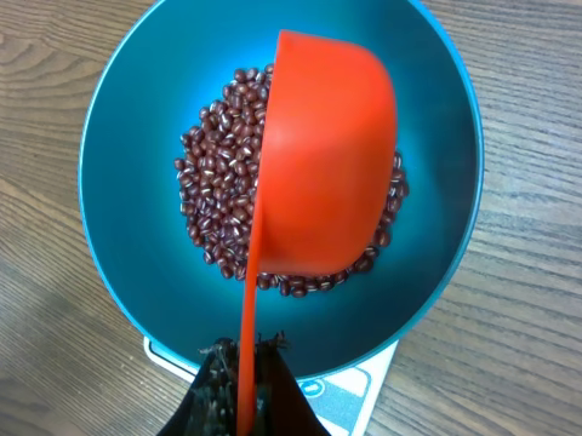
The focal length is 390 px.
range to the blue bowl seen at (112, 158) = 7.3 inches
depth order the point at (169, 338) vs the beans seen at (215, 182) - farther = the beans seen at (215, 182)
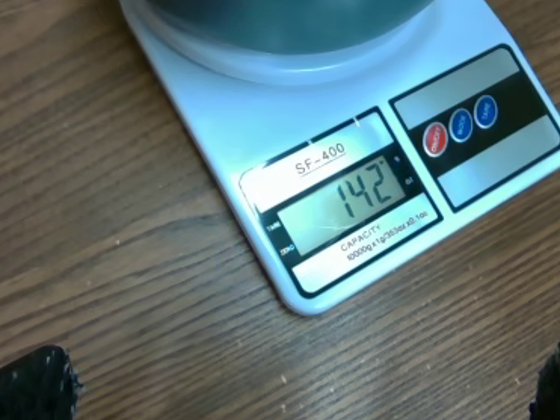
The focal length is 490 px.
range to the point at (24, 197) = 8.3 inches
depth order the blue bowl seen at (284, 5) vs the point at (367, 289) - farther = the point at (367, 289)
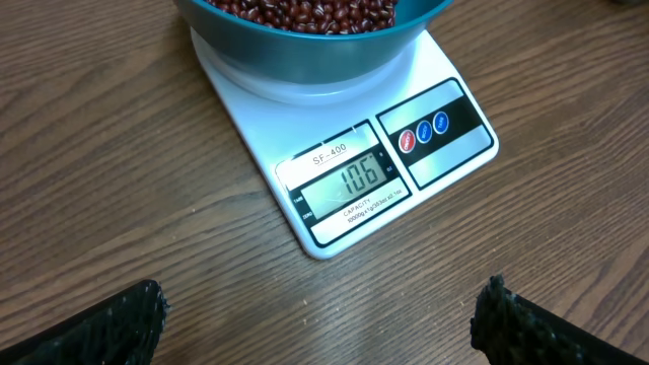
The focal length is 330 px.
range to the point at (119, 183) = 7.9 inches
